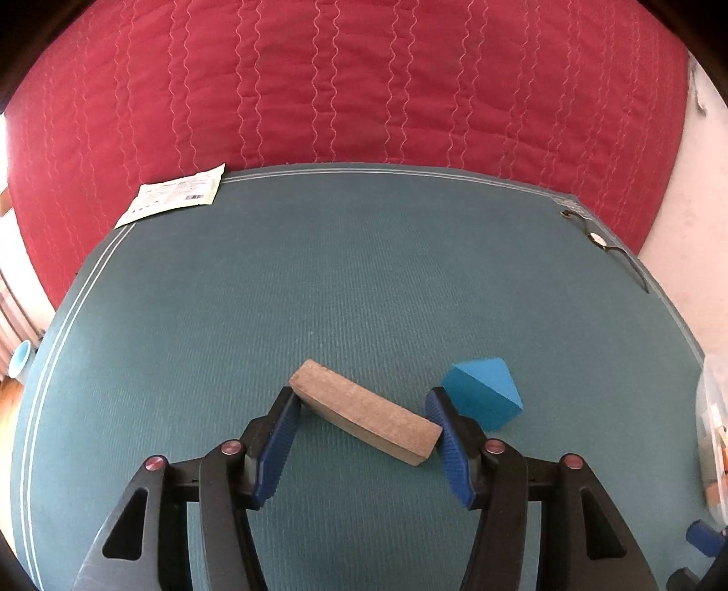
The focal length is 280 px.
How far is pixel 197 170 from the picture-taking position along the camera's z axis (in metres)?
0.306

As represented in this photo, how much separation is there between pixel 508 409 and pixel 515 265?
163mm

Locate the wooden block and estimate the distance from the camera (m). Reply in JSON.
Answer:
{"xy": [366, 412], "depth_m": 0.098}

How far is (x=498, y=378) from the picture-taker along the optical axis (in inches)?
4.37

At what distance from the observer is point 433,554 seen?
86 millimetres

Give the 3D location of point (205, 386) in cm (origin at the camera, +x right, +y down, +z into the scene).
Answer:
(-8.5, 3.6, 13.0)

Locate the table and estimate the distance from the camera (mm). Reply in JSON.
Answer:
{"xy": [364, 273], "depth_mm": 196}

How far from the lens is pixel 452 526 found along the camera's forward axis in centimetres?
9.5

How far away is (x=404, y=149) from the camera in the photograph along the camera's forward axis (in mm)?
349

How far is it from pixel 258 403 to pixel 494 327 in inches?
5.89

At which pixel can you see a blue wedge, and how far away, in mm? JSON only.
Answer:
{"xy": [485, 393], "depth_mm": 110}

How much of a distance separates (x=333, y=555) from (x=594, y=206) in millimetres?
715

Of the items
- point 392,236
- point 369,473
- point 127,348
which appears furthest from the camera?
point 392,236

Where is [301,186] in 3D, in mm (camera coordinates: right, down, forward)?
(-72, -151, 289)

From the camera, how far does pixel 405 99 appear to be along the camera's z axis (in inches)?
11.59

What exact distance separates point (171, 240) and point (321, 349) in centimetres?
19.7

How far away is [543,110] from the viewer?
297mm

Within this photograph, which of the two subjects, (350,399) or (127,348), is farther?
(127,348)

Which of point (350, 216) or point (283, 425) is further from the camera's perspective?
point (350, 216)

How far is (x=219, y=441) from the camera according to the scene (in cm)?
11.3
